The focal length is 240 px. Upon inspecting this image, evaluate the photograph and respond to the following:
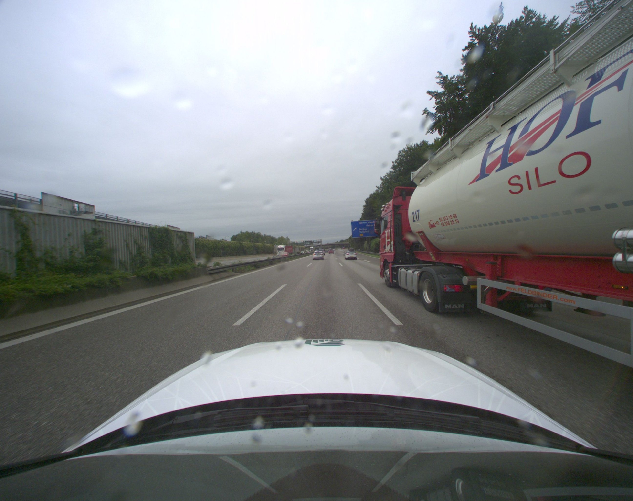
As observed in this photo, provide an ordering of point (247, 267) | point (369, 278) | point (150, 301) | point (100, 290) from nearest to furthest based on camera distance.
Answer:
point (100, 290), point (150, 301), point (369, 278), point (247, 267)

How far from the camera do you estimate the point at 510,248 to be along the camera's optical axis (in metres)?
3.90

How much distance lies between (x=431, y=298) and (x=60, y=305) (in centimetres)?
873

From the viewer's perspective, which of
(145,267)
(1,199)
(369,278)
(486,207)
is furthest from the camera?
(1,199)

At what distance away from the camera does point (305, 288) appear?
9787 mm

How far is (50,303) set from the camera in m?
5.34

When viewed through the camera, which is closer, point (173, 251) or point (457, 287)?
point (457, 287)

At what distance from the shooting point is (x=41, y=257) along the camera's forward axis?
600 cm

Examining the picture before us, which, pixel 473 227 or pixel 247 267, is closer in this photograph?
pixel 473 227

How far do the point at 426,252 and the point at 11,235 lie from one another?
10.3m

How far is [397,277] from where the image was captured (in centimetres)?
813

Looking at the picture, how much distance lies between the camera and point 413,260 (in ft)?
26.5

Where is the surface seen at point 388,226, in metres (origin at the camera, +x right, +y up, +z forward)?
(2.78, 0.90, 9.71)

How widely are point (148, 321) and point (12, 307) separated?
2.36m

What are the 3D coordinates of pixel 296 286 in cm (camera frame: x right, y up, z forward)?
(-106, -161, 1029)

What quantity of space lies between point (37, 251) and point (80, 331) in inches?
119

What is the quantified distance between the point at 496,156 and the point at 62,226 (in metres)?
10.2

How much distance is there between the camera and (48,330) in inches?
187

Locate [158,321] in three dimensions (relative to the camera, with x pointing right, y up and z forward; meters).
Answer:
(-3.65, -1.60, 5.34)

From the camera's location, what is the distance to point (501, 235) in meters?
3.80

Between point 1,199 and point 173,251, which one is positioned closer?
point 173,251

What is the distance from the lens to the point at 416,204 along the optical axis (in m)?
8.20

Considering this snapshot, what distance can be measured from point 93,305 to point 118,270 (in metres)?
2.24
